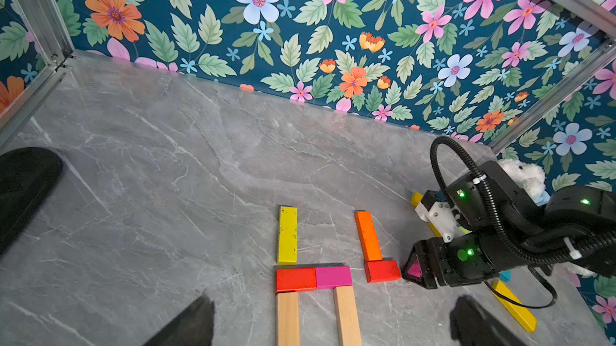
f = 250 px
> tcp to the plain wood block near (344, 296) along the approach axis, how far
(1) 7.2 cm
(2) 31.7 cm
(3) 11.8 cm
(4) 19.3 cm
4
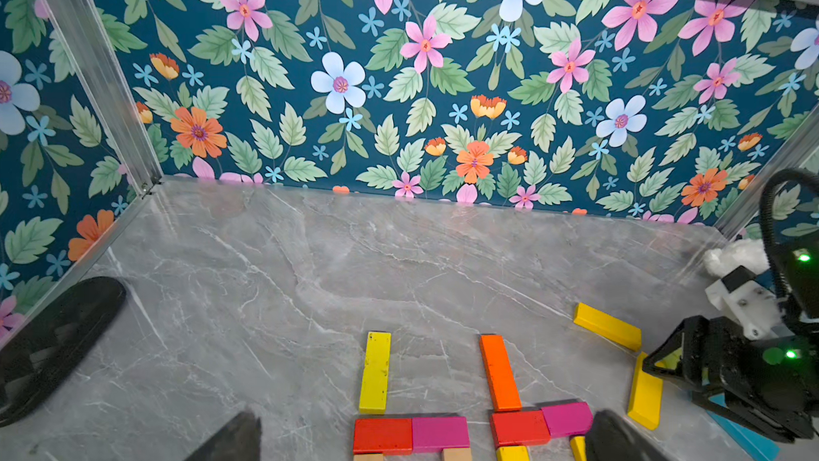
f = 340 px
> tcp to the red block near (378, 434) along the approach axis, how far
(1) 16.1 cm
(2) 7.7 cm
1
